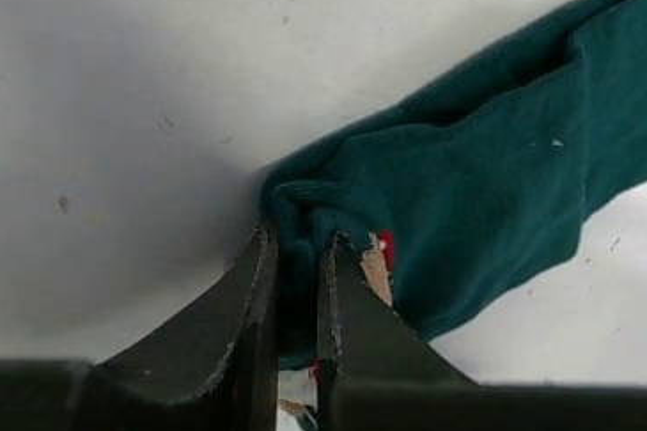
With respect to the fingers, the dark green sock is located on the right.
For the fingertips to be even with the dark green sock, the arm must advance 33 millimeters.
